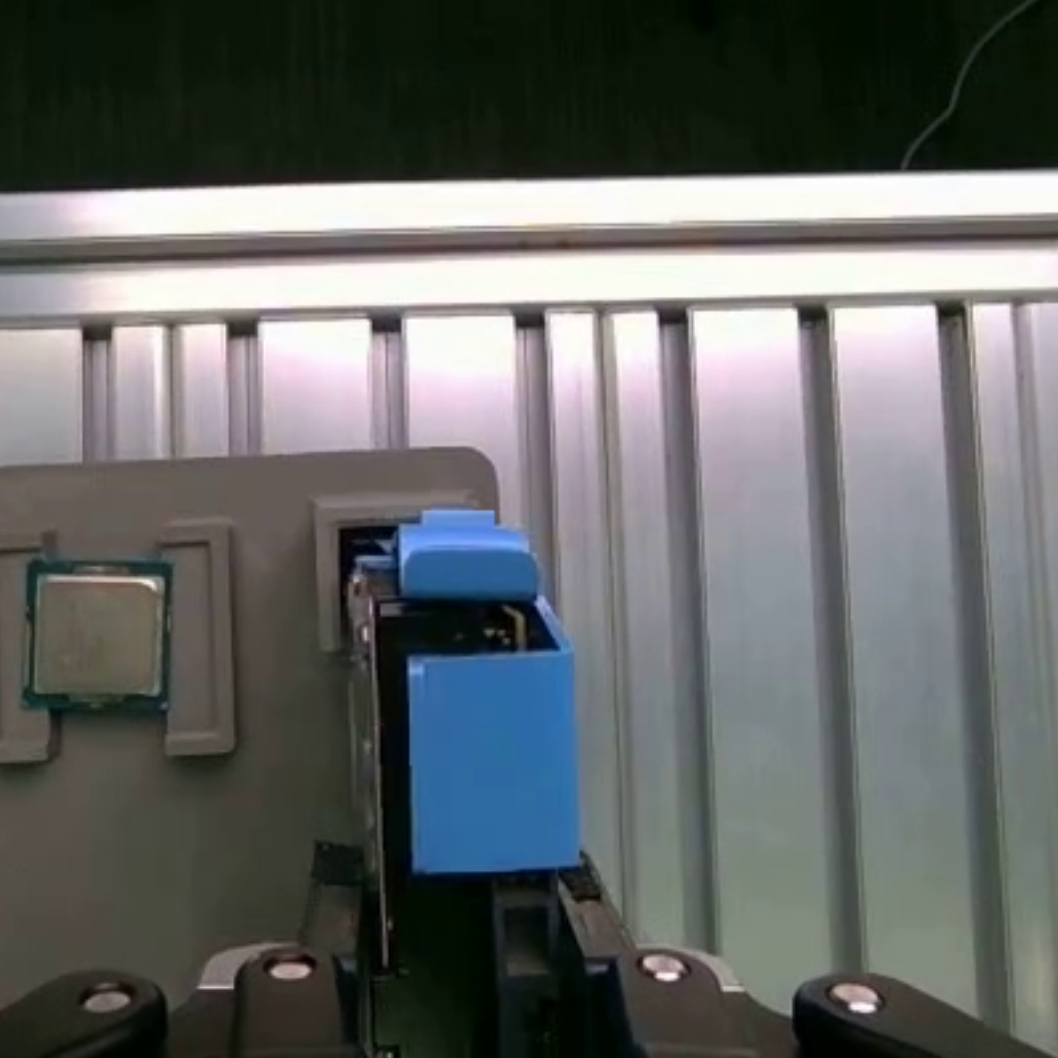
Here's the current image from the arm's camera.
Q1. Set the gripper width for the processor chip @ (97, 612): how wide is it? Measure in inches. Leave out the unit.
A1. 1.3

